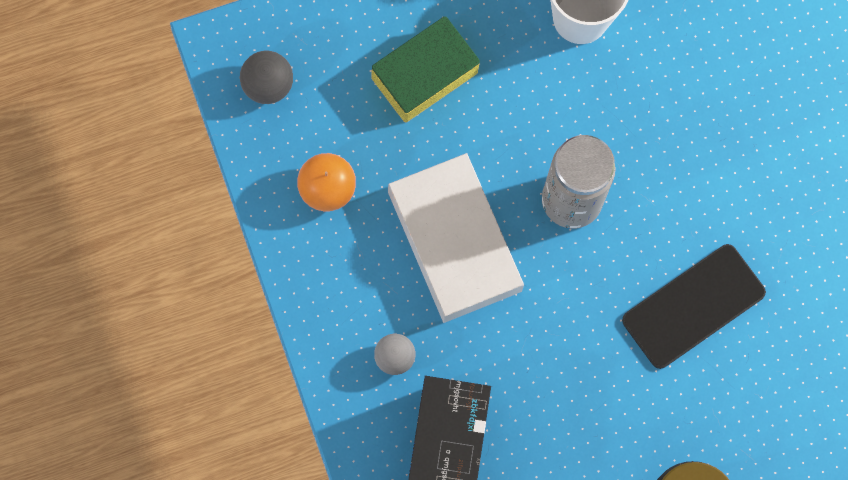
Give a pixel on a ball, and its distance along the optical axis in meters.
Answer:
[266,77], 2.574 meters

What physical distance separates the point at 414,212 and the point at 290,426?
0.98 meters

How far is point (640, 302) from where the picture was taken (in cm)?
257.9

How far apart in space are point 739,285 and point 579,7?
349 millimetres

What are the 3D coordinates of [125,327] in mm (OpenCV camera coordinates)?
(-427, 125, 3514)

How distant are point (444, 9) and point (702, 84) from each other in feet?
0.95

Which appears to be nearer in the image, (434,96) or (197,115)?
(434,96)

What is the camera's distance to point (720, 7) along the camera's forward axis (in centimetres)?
266.7

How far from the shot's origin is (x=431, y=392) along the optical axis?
97.55 inches

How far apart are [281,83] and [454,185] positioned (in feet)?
0.69

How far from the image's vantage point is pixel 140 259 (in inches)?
139.31

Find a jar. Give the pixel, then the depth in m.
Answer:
[578,181], 2.462 m

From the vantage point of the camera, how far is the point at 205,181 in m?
3.57

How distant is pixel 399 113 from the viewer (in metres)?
2.62

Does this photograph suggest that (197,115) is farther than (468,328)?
Yes

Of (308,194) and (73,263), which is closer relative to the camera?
(308,194)

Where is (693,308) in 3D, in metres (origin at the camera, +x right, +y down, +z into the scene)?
(0.283, 0.072, 2.578)

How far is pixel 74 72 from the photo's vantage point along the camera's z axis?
11.818 ft

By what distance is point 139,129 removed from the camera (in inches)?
141.13
